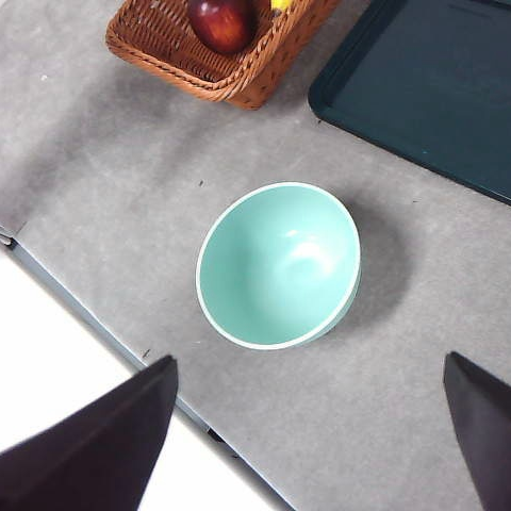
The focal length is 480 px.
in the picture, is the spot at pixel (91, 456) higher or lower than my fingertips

Lower.

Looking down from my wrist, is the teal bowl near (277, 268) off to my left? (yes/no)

Yes.

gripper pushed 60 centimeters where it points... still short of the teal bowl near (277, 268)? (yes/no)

No.

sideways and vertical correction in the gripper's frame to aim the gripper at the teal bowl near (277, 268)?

Left by 2.7 centimeters; down by 7.5 centimeters.

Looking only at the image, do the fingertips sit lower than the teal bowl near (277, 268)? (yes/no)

Yes.

